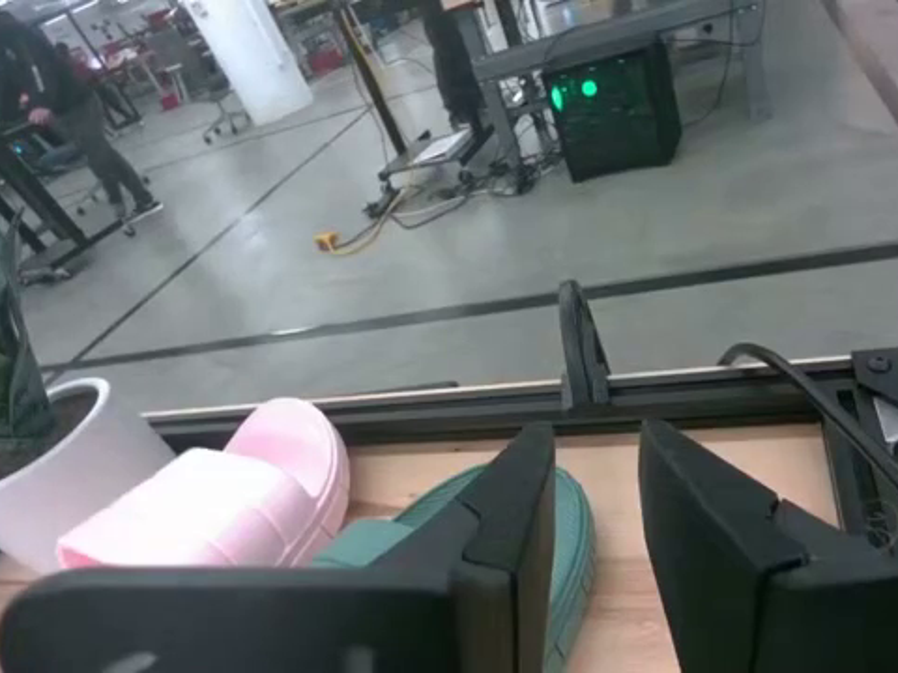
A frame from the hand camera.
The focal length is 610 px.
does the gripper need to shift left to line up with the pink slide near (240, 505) Yes
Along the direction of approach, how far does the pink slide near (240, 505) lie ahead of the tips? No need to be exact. 13 centimeters
